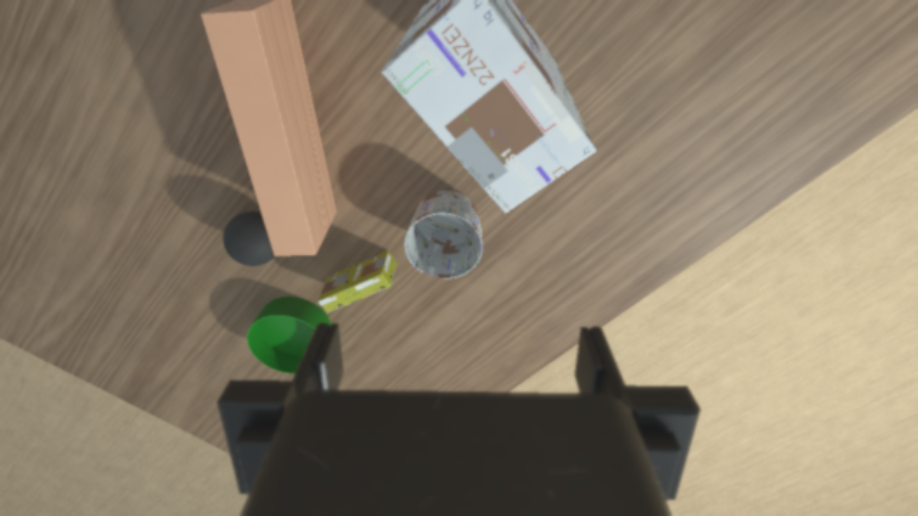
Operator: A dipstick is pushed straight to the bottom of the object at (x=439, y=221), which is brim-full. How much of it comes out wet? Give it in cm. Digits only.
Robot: 6.3
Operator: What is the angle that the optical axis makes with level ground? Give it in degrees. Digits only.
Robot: 56
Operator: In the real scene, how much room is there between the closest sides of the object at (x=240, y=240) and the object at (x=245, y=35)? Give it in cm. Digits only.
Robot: 2.1
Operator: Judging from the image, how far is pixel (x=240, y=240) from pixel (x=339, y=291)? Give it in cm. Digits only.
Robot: 12.9
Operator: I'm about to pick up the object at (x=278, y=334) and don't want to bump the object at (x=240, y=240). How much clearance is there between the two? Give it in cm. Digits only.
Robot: 7.7
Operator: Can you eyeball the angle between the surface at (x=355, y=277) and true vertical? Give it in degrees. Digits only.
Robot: 1
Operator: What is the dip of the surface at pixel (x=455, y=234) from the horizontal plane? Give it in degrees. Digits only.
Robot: 0
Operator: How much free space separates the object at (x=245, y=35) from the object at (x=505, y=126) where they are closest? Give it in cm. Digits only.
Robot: 12.8
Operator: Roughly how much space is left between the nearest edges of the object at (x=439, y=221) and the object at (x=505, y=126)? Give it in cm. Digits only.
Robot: 10.8
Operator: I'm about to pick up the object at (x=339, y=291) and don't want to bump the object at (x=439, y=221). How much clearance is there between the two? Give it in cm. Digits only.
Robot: 4.6
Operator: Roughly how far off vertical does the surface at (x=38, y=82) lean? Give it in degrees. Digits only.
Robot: 90
